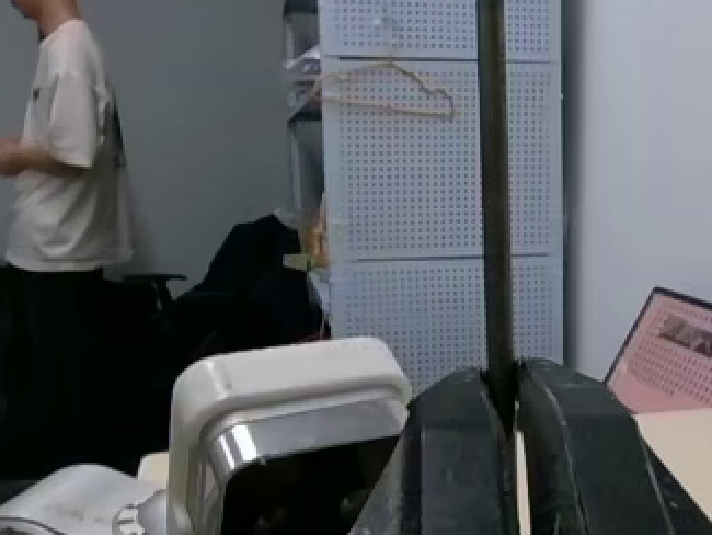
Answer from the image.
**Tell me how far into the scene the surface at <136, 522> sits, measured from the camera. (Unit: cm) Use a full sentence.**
The z-distance from the camera to the surface at <136, 522> is 25.7 centimetres.

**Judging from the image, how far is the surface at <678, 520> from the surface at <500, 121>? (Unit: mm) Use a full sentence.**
Taking depth into account, the surface at <678, 520> and the surface at <500, 121> are 53 millimetres apart.

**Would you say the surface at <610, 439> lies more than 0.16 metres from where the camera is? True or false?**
false

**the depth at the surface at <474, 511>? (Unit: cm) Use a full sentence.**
The camera sees the surface at <474, 511> at a depth of 6.6 centimetres.

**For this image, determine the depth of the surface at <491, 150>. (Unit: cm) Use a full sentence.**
Measured from the camera, the surface at <491, 150> is 10.3 centimetres away.

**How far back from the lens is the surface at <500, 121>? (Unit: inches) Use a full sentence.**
The surface at <500, 121> is at a depth of 4.0 inches.

